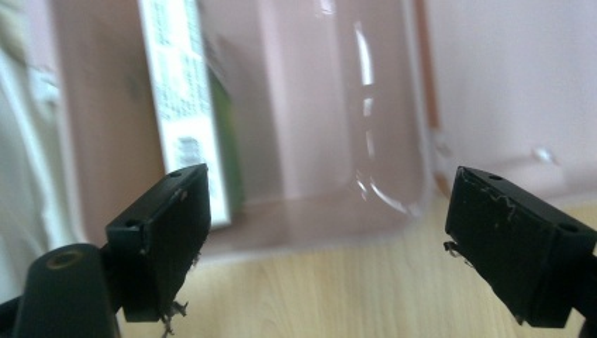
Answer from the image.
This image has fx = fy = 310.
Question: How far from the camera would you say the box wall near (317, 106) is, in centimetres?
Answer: It's 25.9 centimetres away.

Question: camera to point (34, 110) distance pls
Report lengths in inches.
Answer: Its depth is about 9.7 inches.

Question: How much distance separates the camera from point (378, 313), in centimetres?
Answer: Approximately 26.9 centimetres.

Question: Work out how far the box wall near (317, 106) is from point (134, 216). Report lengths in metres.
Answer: Best guess: 0.209 metres.

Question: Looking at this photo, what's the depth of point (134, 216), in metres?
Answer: Close to 0.066 metres.

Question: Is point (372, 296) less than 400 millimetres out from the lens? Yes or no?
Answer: yes

